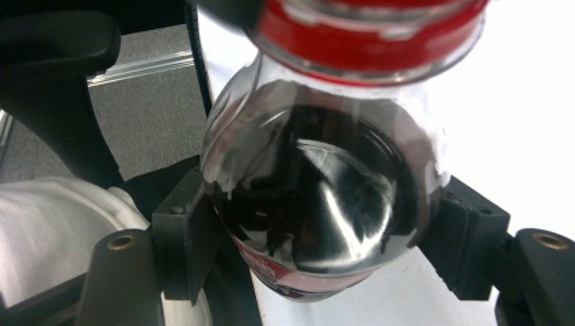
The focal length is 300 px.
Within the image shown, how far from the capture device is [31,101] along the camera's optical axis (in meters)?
0.323

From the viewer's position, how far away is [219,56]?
337 mm

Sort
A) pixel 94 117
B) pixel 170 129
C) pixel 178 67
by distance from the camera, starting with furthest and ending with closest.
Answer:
pixel 178 67 → pixel 170 129 → pixel 94 117

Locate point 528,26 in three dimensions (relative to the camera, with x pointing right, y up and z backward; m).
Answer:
(0.276, 0.155, -0.335)

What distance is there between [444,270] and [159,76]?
51.17 inches

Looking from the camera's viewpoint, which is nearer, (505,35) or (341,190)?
(341,190)

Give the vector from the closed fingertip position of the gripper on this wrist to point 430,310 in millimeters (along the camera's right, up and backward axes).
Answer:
(86, -91, -81)

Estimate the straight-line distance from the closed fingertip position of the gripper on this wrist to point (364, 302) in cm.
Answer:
13.1

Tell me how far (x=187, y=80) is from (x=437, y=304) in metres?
1.173

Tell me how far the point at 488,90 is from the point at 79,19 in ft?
1.425

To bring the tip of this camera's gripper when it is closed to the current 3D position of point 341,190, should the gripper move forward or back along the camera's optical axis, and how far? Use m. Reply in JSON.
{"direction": "back", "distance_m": 0.048}

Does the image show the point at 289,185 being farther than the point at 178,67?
No

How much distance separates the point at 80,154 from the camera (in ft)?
1.341

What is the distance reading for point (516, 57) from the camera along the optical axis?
31.0 cm

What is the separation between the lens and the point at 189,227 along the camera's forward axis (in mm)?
70

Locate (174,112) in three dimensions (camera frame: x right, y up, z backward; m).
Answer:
(-0.418, 0.187, -1.093)

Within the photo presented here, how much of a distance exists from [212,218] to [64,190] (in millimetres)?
271

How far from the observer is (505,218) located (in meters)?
0.069

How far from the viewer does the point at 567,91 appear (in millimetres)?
283

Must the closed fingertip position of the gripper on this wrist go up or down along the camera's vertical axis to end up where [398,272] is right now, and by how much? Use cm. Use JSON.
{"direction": "down", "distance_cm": 7.1}

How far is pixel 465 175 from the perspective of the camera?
242 mm

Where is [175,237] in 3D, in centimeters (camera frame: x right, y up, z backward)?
(-2.6, -1.8, -6.9)

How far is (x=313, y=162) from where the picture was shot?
6.3 centimetres

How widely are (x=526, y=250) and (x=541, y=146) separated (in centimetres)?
26.0

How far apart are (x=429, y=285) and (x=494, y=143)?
0.143 m

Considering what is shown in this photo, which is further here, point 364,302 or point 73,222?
point 73,222

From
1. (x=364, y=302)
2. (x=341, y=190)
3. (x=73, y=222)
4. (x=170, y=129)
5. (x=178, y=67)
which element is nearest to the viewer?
(x=341, y=190)
